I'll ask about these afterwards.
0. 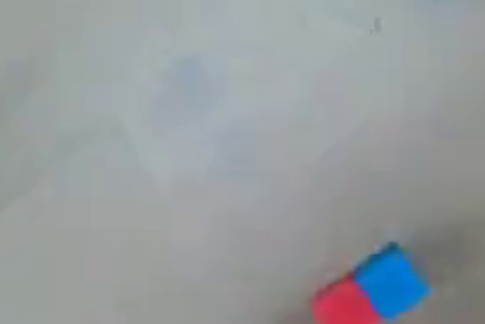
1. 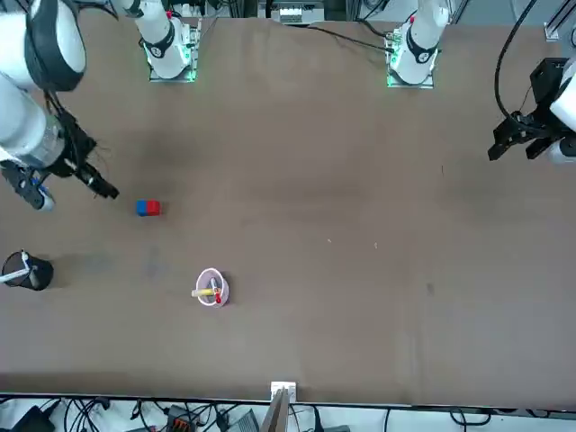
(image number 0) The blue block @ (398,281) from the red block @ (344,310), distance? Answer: 3.9 cm
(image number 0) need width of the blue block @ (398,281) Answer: 3.7 cm
